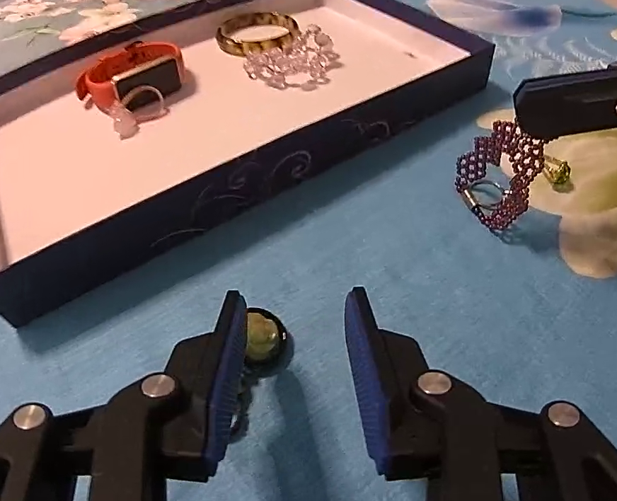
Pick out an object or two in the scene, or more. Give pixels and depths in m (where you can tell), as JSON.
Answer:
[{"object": "amber bangle", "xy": [257, 33]}, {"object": "orange watch band", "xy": [134, 76]}, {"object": "purple beaded bracelet", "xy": [502, 182]}, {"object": "green pendant", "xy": [264, 344], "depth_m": 0.142}, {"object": "small green bead", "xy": [560, 175], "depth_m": 0.194}, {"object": "clear crystal bracelet", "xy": [289, 65]}]

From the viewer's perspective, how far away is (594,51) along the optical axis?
0.300 metres

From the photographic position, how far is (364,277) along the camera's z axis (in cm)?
16.9

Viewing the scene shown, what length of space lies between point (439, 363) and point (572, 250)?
0.286 ft

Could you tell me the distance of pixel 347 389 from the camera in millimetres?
141

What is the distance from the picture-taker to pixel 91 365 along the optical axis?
143mm

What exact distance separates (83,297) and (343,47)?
0.784ft

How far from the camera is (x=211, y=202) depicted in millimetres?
173

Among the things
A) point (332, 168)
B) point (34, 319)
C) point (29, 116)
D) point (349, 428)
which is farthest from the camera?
point (29, 116)

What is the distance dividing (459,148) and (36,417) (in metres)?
0.217

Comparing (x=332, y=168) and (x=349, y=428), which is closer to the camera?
(x=349, y=428)

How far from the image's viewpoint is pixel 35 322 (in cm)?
15.2

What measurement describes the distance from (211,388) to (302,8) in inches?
13.35

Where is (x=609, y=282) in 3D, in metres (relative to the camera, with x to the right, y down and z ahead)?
(0.134, 0.019, 0.161)

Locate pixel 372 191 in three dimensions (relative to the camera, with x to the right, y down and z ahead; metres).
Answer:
(0.030, -0.027, 0.198)

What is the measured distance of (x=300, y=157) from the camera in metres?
0.187

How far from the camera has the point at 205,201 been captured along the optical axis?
0.170m

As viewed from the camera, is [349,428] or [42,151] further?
[42,151]
